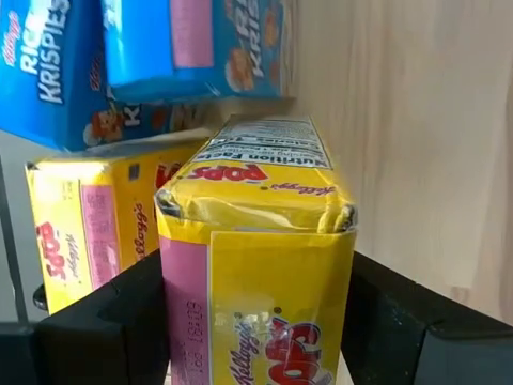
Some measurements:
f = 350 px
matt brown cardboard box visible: no
